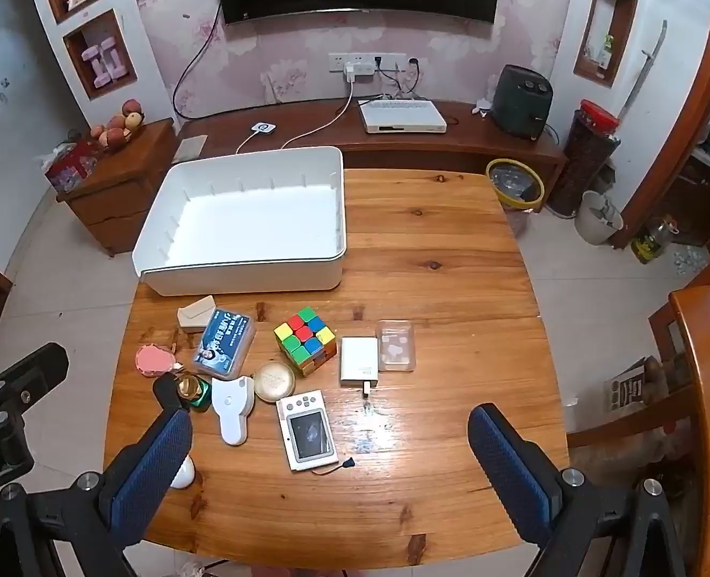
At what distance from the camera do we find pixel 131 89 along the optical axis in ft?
3.138

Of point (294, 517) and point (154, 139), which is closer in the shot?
point (294, 517)

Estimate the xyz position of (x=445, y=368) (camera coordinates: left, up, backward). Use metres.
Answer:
(-0.115, -0.100, -0.400)

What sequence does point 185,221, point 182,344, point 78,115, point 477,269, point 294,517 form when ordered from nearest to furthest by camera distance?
point 294,517 < point 182,344 < point 477,269 < point 185,221 < point 78,115

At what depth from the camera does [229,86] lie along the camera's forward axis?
1.162 m

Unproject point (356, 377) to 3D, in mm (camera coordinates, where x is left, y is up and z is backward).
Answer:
(-2, -101, -367)

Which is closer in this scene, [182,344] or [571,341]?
[182,344]

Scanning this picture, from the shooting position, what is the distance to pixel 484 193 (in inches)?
22.57

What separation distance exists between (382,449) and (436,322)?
0.179 metres

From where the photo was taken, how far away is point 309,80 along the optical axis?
1.202 m

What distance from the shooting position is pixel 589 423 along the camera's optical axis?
0.917 meters

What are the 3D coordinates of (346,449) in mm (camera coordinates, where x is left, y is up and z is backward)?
(8, -183, -346)

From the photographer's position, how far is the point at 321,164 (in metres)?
0.525

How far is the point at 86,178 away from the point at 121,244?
388 millimetres

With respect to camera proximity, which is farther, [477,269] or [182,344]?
[477,269]

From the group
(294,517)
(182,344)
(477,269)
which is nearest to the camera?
(294,517)

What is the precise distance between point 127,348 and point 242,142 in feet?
3.194

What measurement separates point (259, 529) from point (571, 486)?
35.8 centimetres

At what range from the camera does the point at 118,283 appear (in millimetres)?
1203

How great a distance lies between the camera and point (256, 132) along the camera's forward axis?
1144 mm

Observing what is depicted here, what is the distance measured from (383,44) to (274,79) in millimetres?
475

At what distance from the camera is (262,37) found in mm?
994

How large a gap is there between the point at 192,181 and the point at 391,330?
0.430m
